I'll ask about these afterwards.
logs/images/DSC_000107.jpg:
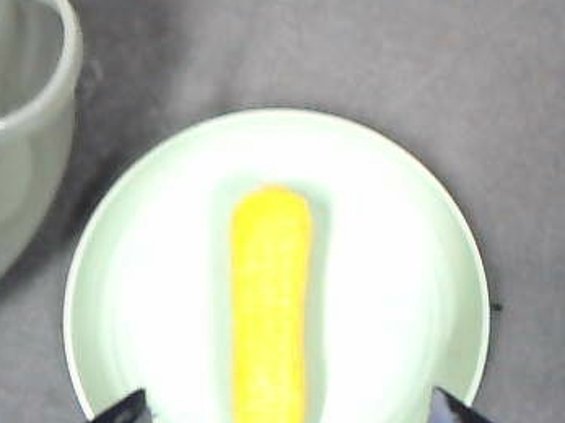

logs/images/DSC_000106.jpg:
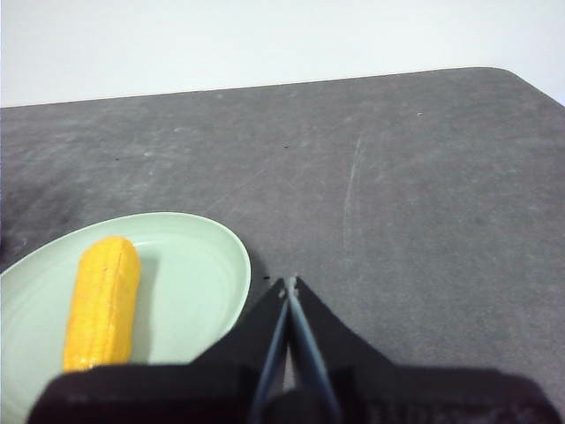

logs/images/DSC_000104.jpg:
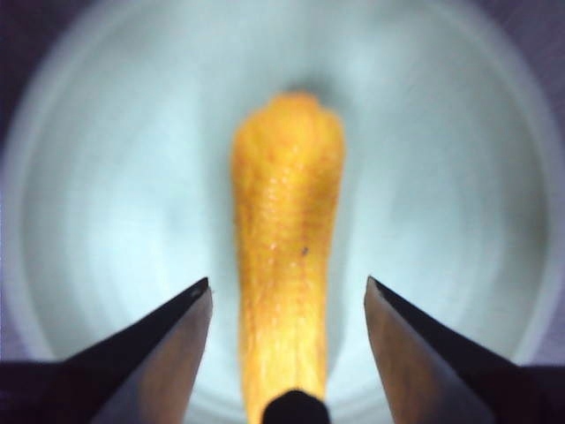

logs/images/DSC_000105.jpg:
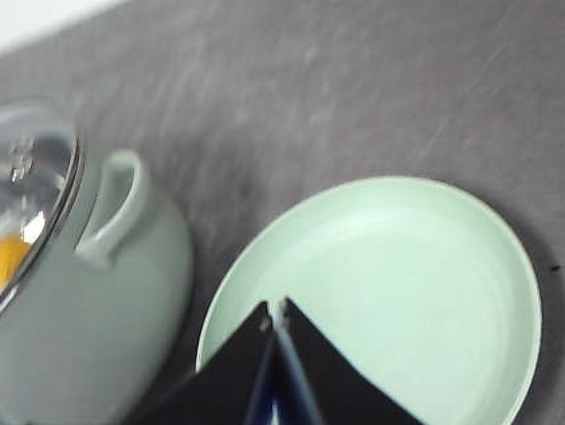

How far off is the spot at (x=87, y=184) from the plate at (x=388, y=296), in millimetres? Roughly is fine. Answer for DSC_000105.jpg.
Approx. 188mm
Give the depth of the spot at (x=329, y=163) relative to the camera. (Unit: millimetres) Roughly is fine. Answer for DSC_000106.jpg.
Approx. 467mm
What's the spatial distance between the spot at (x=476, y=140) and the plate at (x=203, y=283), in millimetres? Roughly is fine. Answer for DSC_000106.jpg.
Approx. 365mm
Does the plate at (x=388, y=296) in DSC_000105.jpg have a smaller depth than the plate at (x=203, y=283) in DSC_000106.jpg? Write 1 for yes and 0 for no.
0
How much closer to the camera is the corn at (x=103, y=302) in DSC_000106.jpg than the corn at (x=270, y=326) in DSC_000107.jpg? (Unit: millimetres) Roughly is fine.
74mm
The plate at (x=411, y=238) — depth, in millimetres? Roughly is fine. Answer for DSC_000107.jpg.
Approx. 371mm
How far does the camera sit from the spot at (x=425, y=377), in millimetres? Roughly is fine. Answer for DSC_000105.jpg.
Approx. 320mm
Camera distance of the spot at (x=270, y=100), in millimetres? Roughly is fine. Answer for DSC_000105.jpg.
Approx. 539mm
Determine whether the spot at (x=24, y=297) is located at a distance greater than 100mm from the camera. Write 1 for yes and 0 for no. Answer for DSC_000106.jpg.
1
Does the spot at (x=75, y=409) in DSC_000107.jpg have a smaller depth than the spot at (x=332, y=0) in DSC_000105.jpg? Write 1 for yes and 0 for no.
1
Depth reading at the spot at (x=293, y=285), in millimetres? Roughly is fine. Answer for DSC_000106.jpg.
Approx. 122mm
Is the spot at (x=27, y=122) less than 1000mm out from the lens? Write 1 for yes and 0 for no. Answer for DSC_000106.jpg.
1
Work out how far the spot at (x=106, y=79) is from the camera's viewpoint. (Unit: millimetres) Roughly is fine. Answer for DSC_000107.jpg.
Approx. 416mm
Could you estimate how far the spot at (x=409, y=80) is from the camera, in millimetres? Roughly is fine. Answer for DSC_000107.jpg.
Approx. 411mm
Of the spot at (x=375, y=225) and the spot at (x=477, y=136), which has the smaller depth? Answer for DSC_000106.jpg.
The spot at (x=375, y=225)
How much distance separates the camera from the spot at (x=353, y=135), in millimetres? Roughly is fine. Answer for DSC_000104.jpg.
Approx. 165mm
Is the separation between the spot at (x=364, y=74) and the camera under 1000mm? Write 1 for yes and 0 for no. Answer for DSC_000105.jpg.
1
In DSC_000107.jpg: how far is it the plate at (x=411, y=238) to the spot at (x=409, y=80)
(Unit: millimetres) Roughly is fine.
Approx. 95mm
